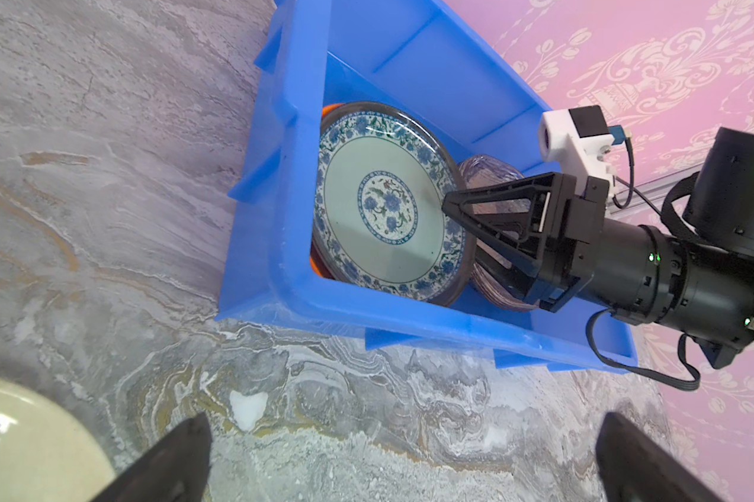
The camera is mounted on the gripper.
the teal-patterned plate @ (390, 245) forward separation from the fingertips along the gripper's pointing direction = 18.4 centimetres
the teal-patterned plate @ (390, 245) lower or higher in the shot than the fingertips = higher
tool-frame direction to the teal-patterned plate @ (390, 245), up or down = down
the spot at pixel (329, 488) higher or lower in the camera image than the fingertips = lower
